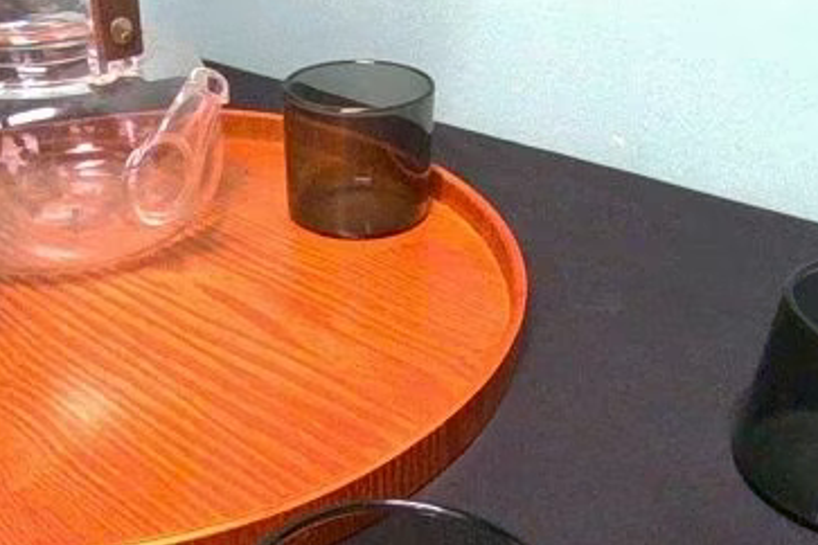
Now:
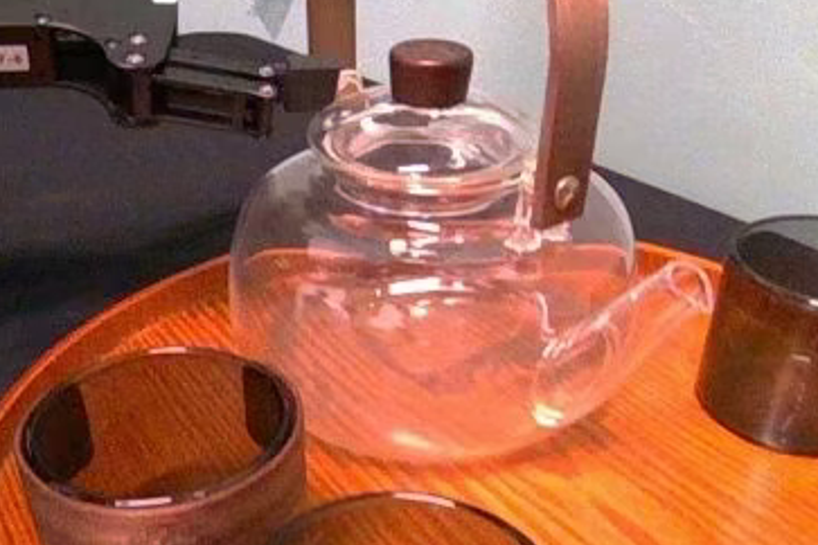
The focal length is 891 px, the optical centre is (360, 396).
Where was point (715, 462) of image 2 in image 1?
[295, 250]
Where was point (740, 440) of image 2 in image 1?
[316, 235]
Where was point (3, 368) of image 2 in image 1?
out of view
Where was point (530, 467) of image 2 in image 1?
[149, 269]
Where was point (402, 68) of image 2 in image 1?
out of view
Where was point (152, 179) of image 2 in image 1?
out of view
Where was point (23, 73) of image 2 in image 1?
out of view
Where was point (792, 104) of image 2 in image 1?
out of view
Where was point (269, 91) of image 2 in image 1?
out of view
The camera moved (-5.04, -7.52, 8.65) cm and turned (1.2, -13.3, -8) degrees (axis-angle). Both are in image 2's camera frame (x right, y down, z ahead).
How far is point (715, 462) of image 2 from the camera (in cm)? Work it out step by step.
Match in image 1: (295, 250)
Lens distortion: small
With the camera's turn undone = (295, 250) rotated by (-1.2, 13.3, 8) degrees = (522, 274)
Shift in x = 522 - 715 = -193 px
Pixels from centre = 522 - 360 = 162 px
Depth = (focal length * move right - pixels from centre * move ahead) / shift = (891 * (-5.04) - 162 * 8.65) / (-193) = (-4490.64 - 1401.3) / (-193) = -5891.94 / (-193) = 30.5 cm
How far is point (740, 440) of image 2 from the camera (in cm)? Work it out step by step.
Match in image 1: (316, 235)
Lens distortion: small
With the camera's turn undone = (316, 235) rotated by (-1.2, 13.3, 8) degrees = (546, 261)
Shift in x = 546 - 740 = -194 px
Pixels from centre = 546 - 360 = 186 px
Depth = (focal length * move right - pixels from centre * move ahead) / shift = (891 * (-5.04) - 186 * 8.65) / (-194) = (-4490.64 - 1608.9) / (-194) = -6099.54 / (-194) = 31.4 cm
